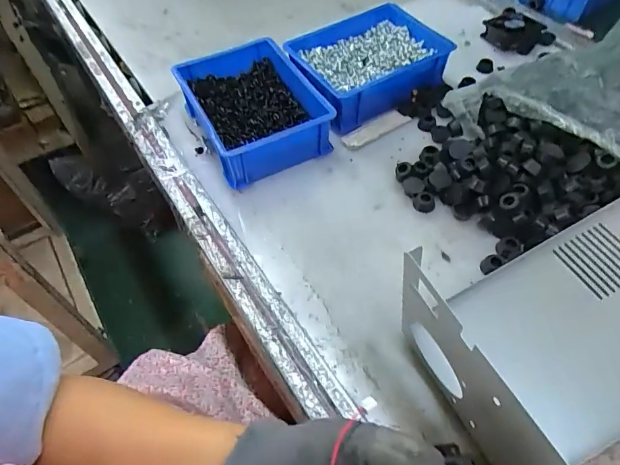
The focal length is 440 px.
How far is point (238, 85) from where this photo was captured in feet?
1.986

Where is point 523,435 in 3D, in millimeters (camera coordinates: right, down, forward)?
(161, 154, 330)

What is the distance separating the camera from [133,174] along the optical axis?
1.343 metres

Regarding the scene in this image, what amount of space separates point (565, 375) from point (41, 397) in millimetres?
410

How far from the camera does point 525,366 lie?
1.218ft

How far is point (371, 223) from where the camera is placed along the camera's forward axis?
0.508 m

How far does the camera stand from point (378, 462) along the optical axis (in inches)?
9.87

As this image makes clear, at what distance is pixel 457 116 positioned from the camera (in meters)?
0.580

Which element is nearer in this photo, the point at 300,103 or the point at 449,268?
the point at 449,268

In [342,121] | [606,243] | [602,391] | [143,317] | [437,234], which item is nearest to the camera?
[602,391]

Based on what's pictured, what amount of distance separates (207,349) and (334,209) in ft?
0.785

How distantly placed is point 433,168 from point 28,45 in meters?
0.971

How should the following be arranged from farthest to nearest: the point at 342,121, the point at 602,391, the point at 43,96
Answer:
the point at 43,96 > the point at 342,121 > the point at 602,391

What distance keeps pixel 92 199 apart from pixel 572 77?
49.72 inches

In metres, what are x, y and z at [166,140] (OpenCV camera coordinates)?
(-0.191, -0.122, 0.578)

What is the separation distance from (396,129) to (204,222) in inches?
11.05

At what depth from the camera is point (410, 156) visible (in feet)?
1.839

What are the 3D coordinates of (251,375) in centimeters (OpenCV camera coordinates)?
(-7.3, 17.6, 54.1)

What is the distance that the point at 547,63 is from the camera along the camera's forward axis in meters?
0.539

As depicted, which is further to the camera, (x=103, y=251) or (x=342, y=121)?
(x=103, y=251)

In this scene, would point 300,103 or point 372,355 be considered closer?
point 372,355

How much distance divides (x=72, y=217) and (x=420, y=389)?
124.2cm

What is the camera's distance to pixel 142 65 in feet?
2.232
